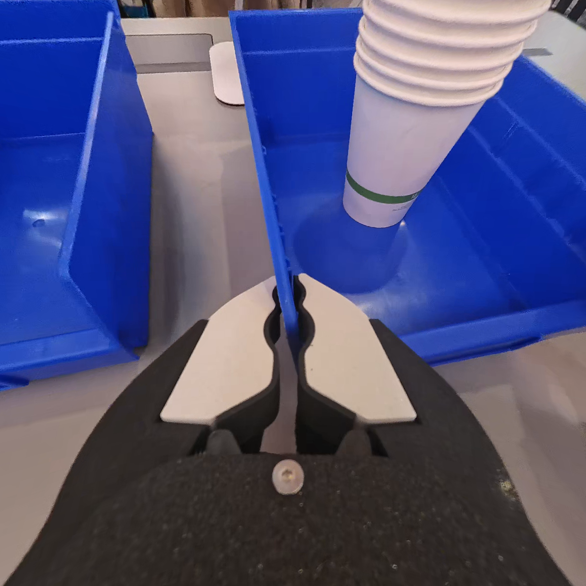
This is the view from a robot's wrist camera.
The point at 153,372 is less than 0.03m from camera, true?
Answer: Nope.
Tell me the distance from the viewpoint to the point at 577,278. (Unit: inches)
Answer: Roughly 7in.
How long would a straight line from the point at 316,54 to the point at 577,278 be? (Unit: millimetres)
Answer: Around 278mm.
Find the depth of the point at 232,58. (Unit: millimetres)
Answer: Depth: 381mm.
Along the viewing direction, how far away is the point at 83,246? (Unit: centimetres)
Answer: Roughly 11cm from the viewpoint.
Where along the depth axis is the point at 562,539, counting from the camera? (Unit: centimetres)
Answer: The depth is 15cm.
